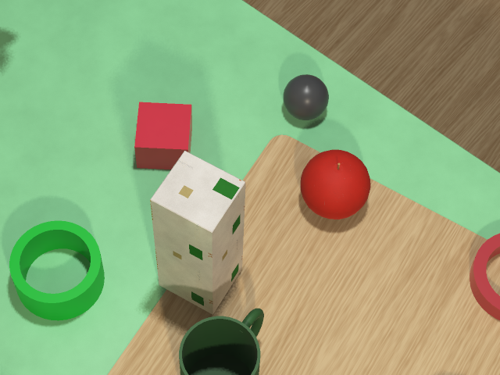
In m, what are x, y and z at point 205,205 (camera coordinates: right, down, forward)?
(-0.043, 0.018, 1.158)

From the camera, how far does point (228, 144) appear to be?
4.683 feet

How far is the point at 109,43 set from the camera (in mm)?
1493

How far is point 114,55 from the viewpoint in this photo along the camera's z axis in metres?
1.485

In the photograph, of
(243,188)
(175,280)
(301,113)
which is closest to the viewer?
(243,188)

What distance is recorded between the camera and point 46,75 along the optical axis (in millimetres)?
1469

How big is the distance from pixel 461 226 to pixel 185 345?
1.209ft

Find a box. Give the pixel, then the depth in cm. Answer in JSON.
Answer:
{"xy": [198, 231], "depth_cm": 115.9}

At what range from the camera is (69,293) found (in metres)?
1.280

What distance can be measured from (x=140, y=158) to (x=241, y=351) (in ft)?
0.873

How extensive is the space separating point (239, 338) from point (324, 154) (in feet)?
0.784

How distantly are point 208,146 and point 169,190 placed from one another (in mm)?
267

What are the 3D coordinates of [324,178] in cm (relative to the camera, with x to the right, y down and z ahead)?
(8.2, -1.0, 132.7)

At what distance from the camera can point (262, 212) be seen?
138.4 centimetres

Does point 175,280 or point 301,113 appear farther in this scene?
point 301,113

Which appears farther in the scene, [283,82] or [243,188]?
[283,82]

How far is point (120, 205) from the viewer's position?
1.386m

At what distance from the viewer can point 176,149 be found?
1368 millimetres
